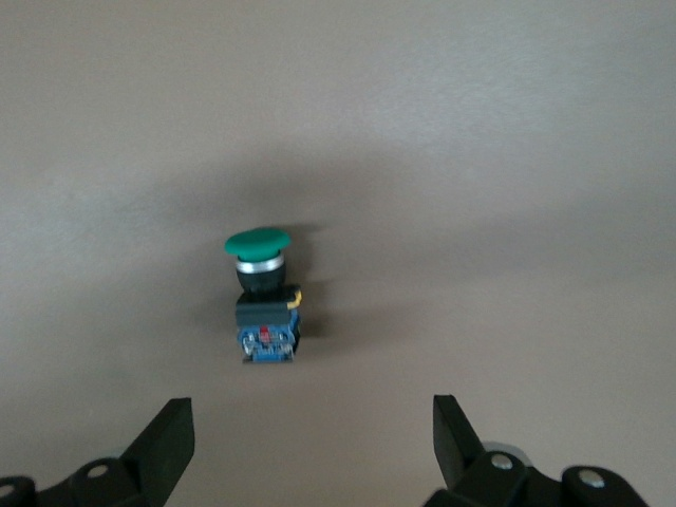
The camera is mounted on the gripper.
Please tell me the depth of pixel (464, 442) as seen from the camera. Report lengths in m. Roughly 0.116 meters.
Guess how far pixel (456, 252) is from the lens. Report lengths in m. It's 0.265 meters away.
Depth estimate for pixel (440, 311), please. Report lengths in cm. 27.6 centimeters from the camera.
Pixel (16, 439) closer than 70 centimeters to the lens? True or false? true
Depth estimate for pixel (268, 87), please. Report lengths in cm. The camera is 24.5 centimeters from pixel (268, 87).
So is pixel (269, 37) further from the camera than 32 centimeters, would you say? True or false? false
